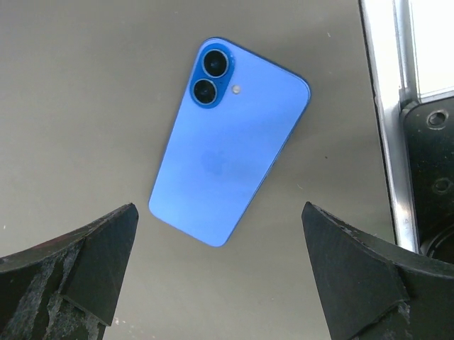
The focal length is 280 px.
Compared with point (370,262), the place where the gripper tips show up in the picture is higher.
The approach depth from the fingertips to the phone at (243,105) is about 5.8 cm.
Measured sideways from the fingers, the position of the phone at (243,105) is 1.4 cm right.
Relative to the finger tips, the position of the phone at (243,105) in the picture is higher.
